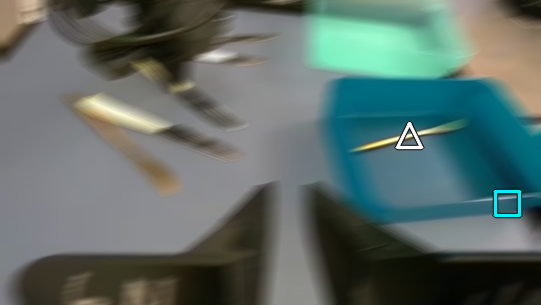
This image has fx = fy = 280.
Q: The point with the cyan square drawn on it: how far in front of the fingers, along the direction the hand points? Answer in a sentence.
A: Moving straight along its axis, the tool tip reaches the level of the point with the cyan square drawn on it after 0.171 m.
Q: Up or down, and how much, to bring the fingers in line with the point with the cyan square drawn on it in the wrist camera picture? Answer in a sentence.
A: Seen from the wrist camera, the point with the cyan square drawn on it sits off the gripper axis vertically, at 0.108 m down.
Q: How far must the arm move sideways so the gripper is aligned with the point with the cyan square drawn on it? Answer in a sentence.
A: Lining my fingers up with the point with the cyan square drawn on it takes a sideways move of 0.259 m right.
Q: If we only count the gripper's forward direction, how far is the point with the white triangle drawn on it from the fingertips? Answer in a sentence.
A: Looking down the gripper's axis, the fingertips are behind the point with the white triangle drawn on it by 0.287 m.
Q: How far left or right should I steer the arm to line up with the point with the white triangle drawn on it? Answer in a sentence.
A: Centering the tool tip on the point with the white triangle drawn on it calls for a sideways translation of 0.195 m right.
